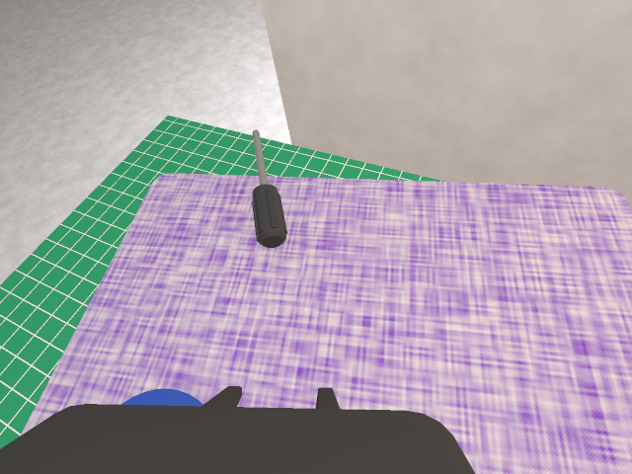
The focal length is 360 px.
Comparing how far the spot at pixel (x=484, y=90) and the spot at pixel (x=558, y=304) are from the camera, the farther is the spot at pixel (x=484, y=90).
A string stretched from the spot at pixel (x=484, y=90) to the screwdriver at pixel (x=267, y=205) would measure 362mm.
Measured point to point, the spot at pixel (x=599, y=291) and the spot at pixel (x=198, y=164) are 340mm apart.
